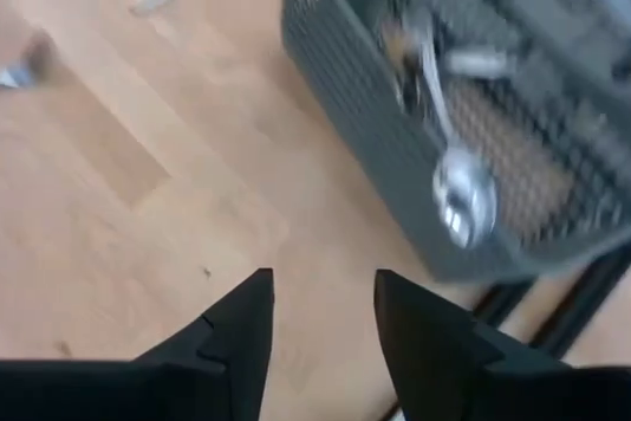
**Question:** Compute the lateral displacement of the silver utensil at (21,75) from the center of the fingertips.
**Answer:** left: 27.4 centimeters

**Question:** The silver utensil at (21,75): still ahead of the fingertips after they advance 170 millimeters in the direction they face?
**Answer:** yes

